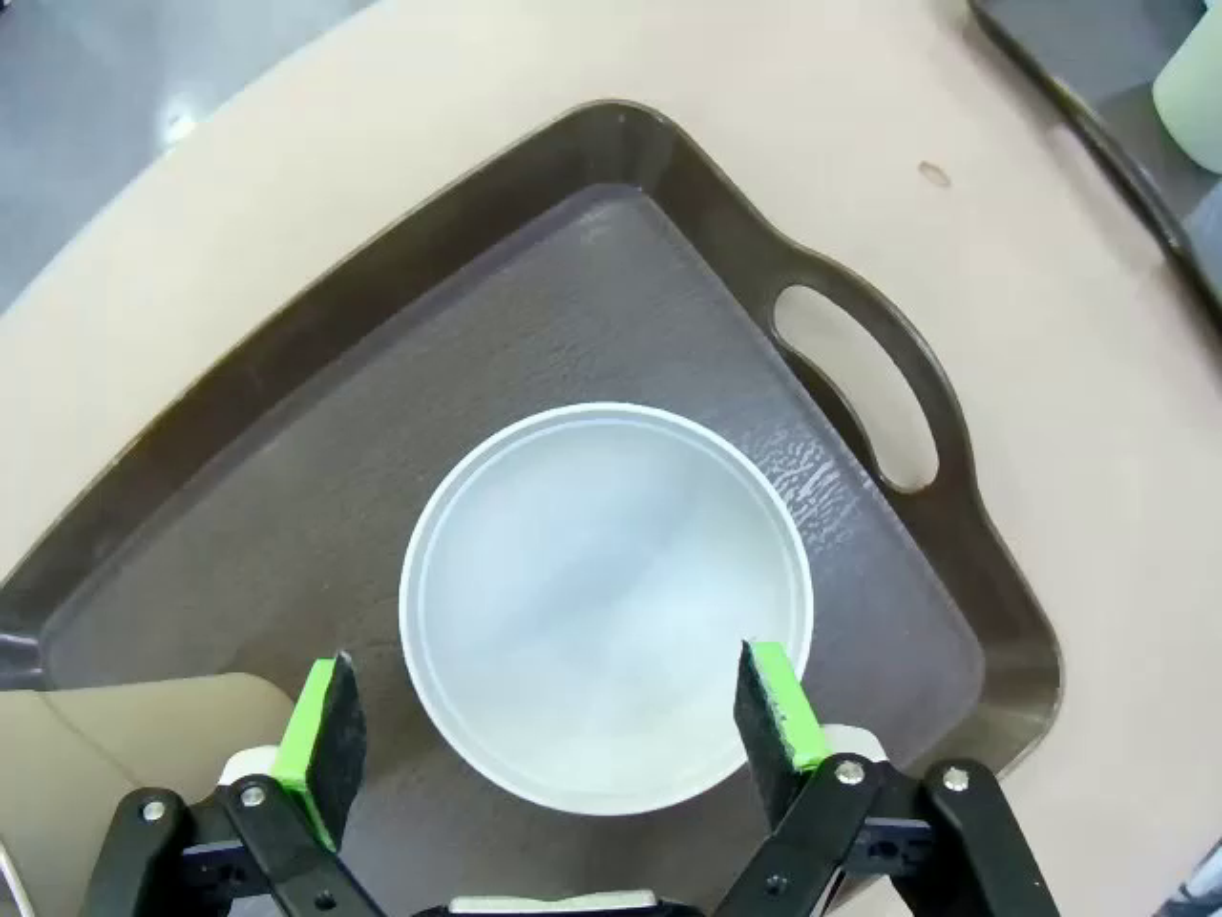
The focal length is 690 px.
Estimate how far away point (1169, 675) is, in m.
0.221
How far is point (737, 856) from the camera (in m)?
0.224
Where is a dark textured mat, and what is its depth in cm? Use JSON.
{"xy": [575, 325], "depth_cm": 25.0}
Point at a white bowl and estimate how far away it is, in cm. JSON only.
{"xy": [608, 602], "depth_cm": 23.0}
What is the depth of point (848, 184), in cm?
25.5
